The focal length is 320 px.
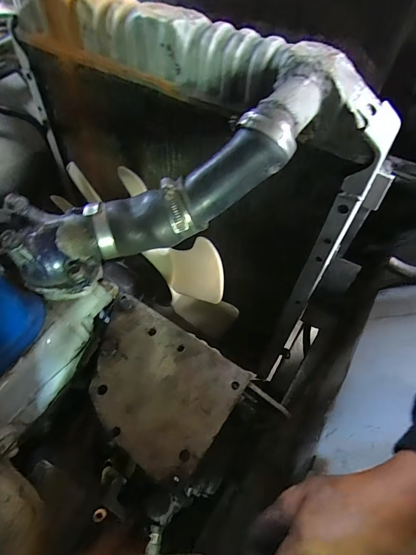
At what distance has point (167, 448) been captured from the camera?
333 millimetres

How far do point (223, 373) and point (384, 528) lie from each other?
21.5 cm

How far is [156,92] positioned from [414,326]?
0.47 meters

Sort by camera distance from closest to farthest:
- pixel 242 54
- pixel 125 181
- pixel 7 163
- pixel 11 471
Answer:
pixel 11 471 < pixel 242 54 < pixel 125 181 < pixel 7 163

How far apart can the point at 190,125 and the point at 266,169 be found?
0.596 ft

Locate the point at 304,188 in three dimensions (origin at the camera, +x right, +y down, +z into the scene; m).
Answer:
(0.120, -0.110, 0.403)

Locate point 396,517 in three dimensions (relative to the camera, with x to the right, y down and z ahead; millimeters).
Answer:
(105, 134, 180)

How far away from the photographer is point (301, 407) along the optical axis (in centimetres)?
52.8

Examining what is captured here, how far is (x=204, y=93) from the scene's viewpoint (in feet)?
1.27

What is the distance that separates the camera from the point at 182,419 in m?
0.35

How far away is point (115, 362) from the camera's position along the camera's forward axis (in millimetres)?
378

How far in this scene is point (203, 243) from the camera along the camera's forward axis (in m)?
0.45

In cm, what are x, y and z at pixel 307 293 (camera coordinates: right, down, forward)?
(15.8, 2.5, 51.1)

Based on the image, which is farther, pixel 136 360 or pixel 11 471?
pixel 136 360

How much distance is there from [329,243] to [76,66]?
44.8cm

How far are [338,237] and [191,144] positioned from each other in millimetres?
241

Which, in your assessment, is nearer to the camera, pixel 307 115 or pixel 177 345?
pixel 307 115

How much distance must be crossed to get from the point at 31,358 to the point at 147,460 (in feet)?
0.50

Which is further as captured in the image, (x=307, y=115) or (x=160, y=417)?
(x=160, y=417)

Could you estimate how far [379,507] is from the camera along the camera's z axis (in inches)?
7.32

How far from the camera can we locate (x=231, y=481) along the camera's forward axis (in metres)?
0.51

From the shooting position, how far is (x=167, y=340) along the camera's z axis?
15.49 inches

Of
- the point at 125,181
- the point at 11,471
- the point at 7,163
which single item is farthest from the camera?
the point at 7,163
